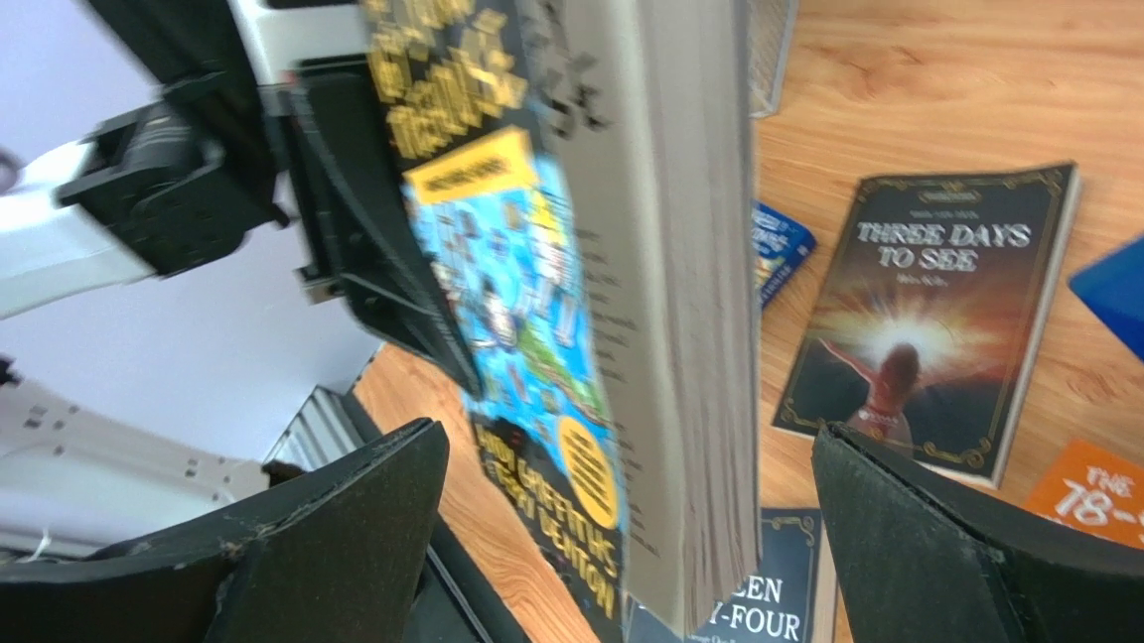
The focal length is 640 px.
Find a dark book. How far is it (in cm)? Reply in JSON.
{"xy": [916, 358], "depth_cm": 40.9}
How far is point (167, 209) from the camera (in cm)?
30.1
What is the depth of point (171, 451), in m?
0.49
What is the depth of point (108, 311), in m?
0.71
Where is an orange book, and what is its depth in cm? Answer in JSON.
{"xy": [1105, 497], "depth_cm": 31.3}
